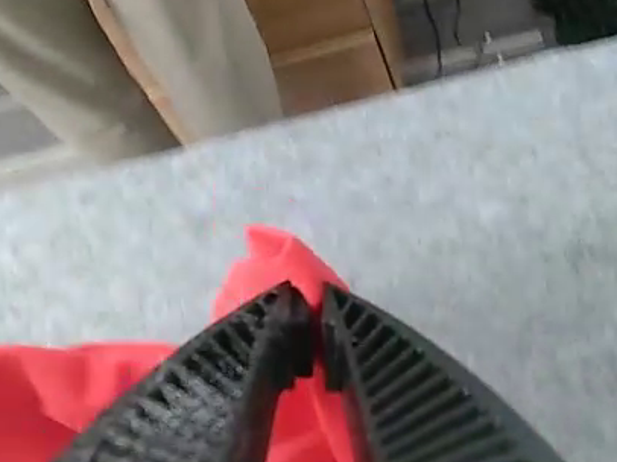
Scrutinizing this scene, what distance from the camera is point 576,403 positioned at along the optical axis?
0.319 meters

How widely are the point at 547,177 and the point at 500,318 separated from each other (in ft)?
0.264

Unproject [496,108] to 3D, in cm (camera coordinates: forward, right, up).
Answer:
(39.2, 10.9, 7.1)

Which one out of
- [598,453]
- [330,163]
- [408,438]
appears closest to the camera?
[408,438]

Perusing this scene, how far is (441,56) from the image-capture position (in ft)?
4.285

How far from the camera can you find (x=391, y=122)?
426mm

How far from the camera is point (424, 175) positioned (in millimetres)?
401

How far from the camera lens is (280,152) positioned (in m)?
0.462

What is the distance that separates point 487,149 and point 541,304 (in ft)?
0.313

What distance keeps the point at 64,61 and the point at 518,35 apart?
31.54 inches

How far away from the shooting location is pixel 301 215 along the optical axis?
1.431 feet

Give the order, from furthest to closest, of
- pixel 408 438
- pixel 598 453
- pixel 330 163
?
pixel 330 163 → pixel 598 453 → pixel 408 438

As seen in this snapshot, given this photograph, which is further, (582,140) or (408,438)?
(582,140)

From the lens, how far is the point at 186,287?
0.464 metres

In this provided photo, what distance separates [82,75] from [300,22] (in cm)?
36.7

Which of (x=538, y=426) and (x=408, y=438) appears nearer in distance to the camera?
(x=408, y=438)

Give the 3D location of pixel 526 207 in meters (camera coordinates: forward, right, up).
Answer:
(0.363, 0.117, 0.012)

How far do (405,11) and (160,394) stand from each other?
138.6 centimetres

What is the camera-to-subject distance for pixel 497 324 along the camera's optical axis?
0.350m

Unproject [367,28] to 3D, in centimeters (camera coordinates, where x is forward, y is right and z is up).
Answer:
(108.3, 9.3, 32.5)

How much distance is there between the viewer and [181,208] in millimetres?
489

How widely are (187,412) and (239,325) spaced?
0.99 inches

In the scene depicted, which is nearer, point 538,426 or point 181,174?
point 538,426
